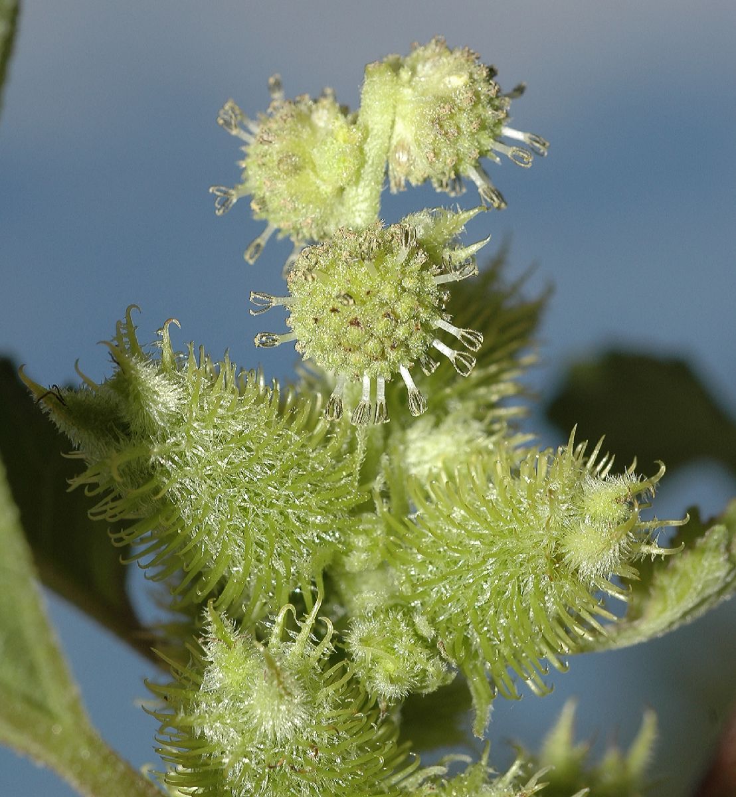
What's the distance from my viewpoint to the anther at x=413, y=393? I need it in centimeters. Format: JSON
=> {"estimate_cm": 6.7}
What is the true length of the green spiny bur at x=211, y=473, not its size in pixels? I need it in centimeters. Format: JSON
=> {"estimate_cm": 1.5}
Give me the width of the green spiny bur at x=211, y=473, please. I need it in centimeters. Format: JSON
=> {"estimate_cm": 0.9}
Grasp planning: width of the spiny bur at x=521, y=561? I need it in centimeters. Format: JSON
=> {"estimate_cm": 0.9}
